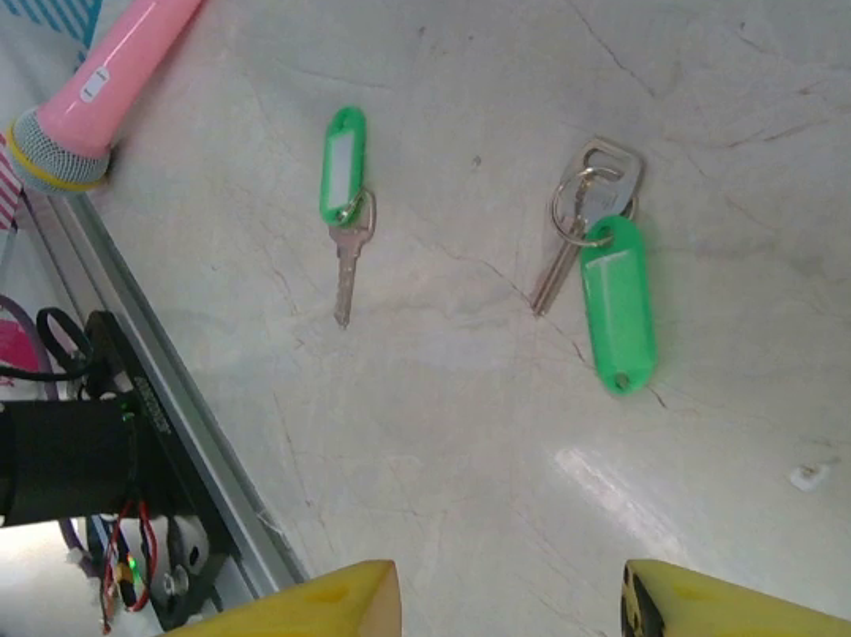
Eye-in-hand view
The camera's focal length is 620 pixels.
To get the pink tube at (119, 71) farther from the gripper, should someone slide it left or right in the camera image? Answer: Left.
Should a planner that only sees the left half of the picture be able to grasp the pink tube at (119, 71)? Answer: Yes.
In the unaltered camera image, is the metal rail at (174, 372) to the right or left of the gripper? Answer: Left.
